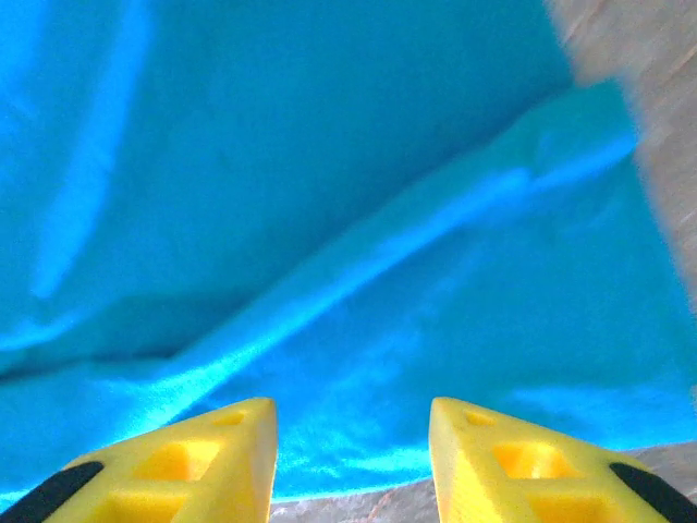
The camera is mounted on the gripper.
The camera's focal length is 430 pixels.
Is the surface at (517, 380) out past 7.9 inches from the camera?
No
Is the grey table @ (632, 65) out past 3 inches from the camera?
Yes
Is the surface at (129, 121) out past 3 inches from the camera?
Yes
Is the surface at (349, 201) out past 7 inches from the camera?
No
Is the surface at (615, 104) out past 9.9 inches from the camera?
No
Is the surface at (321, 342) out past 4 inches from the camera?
Yes
